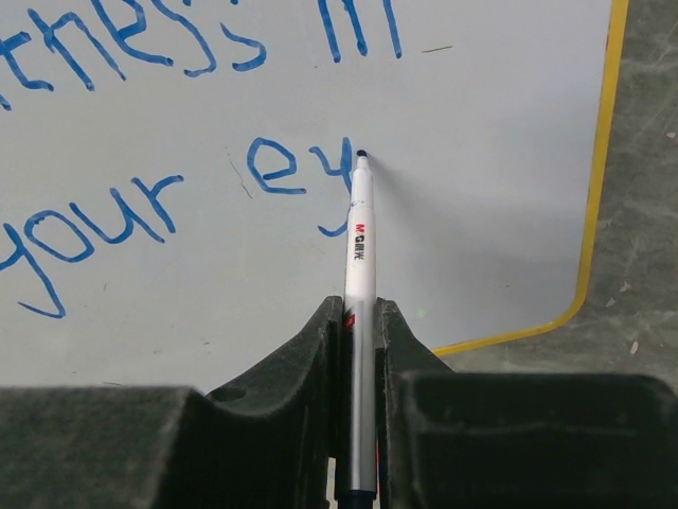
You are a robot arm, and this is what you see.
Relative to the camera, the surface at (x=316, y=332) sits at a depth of 11.5 cm.
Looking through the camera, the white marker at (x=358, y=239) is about 15.7 cm away.
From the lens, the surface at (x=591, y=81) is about 17.1 cm away.
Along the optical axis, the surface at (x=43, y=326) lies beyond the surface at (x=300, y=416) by 16.5 cm.
